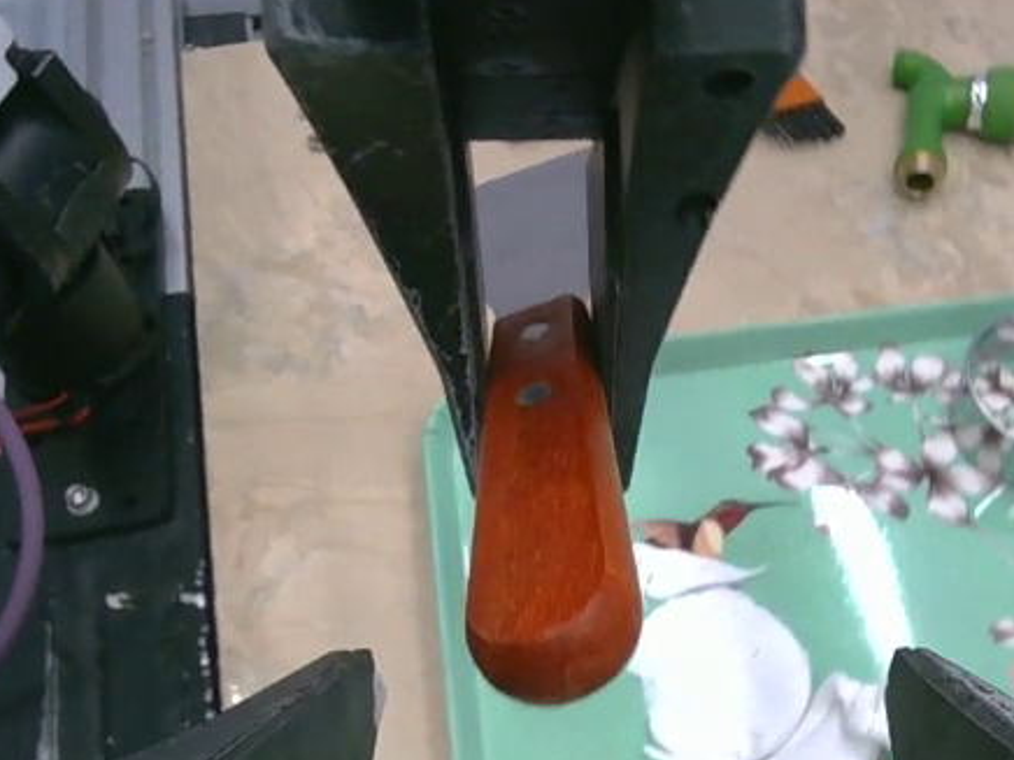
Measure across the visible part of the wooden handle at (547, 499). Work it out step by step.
Real span ≈ 2.5 cm
Edge pixels: (477, 499), (622, 499)
Span in the image = 622 − 477 = 145 px
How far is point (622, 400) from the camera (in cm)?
21.0
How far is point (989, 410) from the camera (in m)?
0.483
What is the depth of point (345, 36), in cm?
13.4
